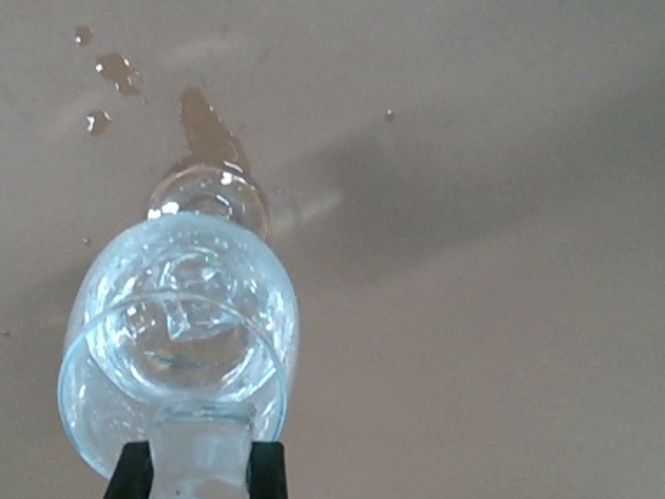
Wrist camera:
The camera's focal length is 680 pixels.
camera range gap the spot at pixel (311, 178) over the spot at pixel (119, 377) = 18.1cm
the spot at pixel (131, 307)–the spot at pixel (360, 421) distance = 23.9cm
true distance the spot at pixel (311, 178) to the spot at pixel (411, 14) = 9.9cm
